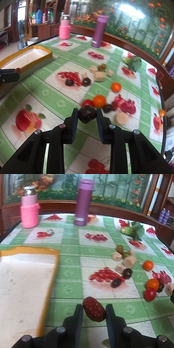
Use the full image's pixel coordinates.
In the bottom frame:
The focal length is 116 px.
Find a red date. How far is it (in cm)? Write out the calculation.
Pixel: (94, 312)
Edges: (83, 300), (104, 320)
Size in pixels = √((104 - 83)² + (320 - 300)²) = 29 px
Real size ≈ 3.1 cm
Depth = focal length · real size / size in pixels = 116 · 3.1 / 29 = 12.4 cm
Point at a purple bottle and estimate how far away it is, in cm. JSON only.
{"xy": [83, 201], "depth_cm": 41.1}
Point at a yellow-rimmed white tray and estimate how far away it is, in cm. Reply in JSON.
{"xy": [0, 287], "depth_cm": 19.6}
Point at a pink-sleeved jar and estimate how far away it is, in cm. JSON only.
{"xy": [29, 206], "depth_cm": 34.4}
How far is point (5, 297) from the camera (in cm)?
18.5
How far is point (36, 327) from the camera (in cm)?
16.4
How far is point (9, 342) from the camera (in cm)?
13.0
